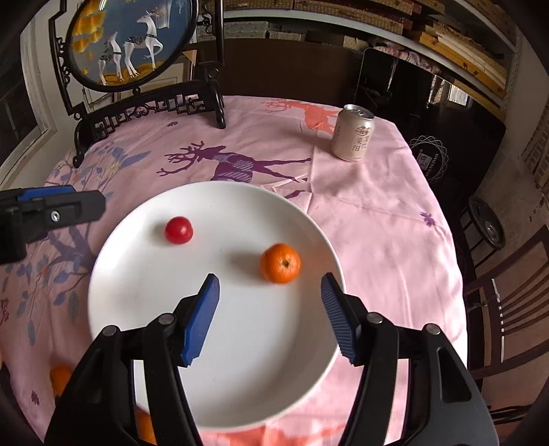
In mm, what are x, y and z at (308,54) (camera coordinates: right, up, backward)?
(171, 791, -736)

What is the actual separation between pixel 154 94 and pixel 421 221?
55.8cm

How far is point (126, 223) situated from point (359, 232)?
279 millimetres

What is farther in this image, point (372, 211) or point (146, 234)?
point (372, 211)

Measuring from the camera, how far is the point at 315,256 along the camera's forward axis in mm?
202

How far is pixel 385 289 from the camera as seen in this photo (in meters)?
0.203

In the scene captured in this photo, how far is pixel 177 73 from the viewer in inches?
33.94

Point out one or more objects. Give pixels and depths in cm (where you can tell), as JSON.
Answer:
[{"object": "red cherry tomato", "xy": [178, 230], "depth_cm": 20.4}, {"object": "drink can", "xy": [352, 138], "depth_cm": 30.4}, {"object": "white plate", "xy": [240, 360], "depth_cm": 15.7}, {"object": "wooden chair", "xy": [508, 302]}, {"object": "small orange mandarin", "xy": [280, 263], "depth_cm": 18.8}, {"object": "black stand", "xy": [151, 103], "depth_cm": 36.7}]

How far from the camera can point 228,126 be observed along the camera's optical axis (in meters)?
0.393

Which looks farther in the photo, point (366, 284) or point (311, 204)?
point (311, 204)

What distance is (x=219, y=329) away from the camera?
17.3 centimetres

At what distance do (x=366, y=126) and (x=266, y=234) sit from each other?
23.3 centimetres

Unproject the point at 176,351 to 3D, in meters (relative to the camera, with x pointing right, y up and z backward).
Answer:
(-0.035, -0.047, -0.061)

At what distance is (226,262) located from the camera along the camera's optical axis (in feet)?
0.700

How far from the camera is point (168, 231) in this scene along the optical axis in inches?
7.99

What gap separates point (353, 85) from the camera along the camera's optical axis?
79.2cm

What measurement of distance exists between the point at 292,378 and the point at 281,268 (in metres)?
0.100

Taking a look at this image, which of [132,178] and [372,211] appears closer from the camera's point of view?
[372,211]
